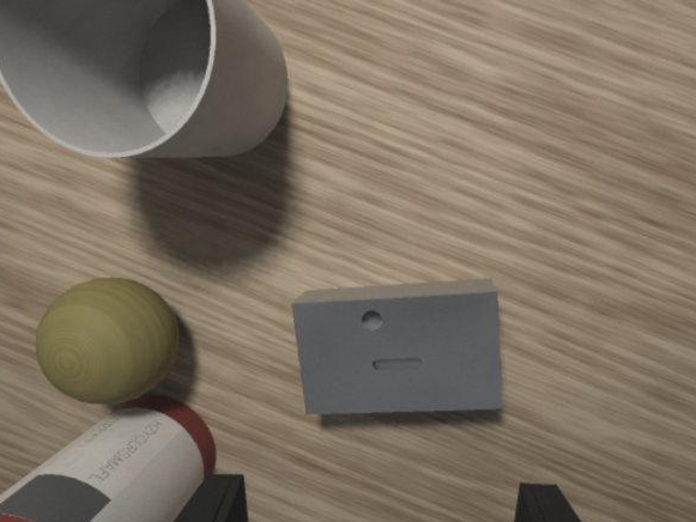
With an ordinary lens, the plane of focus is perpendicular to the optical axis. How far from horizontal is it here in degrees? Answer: Roughly 14 deg.
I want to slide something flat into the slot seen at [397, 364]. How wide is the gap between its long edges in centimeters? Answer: Roughly 0.5 cm.
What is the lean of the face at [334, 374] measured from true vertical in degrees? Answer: Roughly 90 deg.
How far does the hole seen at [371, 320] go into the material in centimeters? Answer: Roughly 0.7 cm.
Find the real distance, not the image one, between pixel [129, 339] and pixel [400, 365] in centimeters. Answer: Roughly 11.3 cm.
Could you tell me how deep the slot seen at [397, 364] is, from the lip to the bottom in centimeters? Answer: Roughly 0.5 cm.
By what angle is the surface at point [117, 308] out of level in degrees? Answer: Roughly 61 deg.
